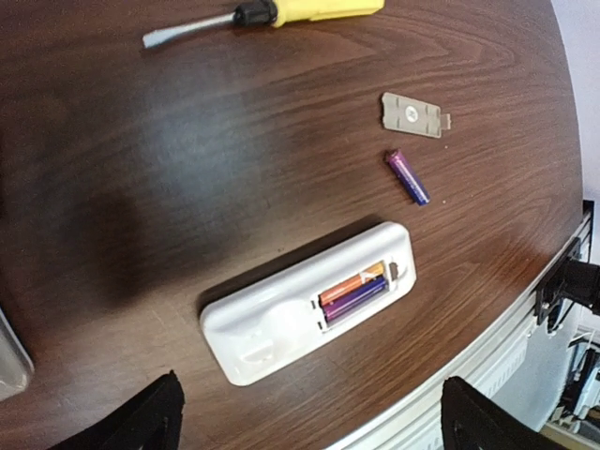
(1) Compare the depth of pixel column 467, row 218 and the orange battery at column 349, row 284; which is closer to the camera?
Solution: Going with the orange battery at column 349, row 284.
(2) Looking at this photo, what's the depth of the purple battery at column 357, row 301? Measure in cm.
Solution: Looks like 17.3 centimeters.
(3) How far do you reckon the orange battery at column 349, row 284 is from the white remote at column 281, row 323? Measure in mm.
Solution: Estimated: 43 millimeters.
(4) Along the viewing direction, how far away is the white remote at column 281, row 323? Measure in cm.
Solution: The camera is 15.2 centimeters from the white remote at column 281, row 323.
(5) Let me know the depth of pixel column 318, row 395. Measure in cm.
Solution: Around 19.8 centimeters.
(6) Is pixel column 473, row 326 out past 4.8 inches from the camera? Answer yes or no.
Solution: Yes.
